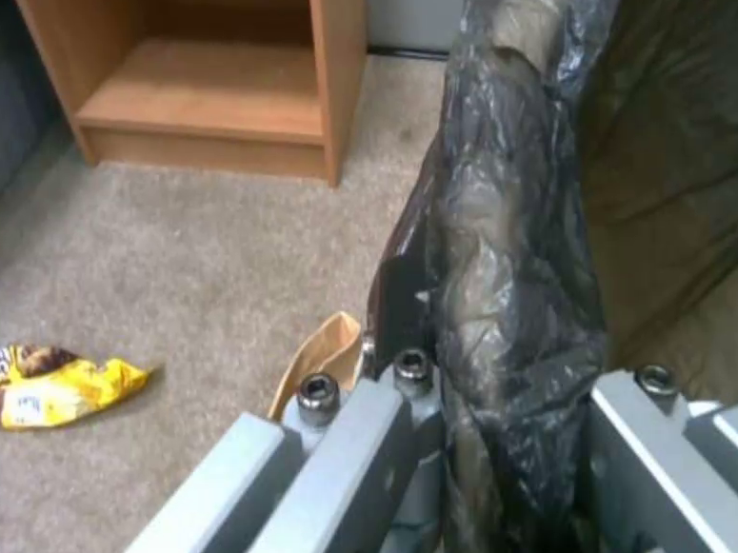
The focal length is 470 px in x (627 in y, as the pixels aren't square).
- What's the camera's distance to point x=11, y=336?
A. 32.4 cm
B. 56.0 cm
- B
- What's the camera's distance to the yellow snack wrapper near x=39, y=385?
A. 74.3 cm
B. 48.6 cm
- B
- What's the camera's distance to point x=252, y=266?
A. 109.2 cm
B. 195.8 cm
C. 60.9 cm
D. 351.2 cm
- C
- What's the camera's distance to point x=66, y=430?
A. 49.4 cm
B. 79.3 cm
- A
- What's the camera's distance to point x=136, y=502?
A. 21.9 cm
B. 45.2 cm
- B
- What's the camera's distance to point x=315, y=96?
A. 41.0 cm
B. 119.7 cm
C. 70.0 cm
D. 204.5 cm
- C
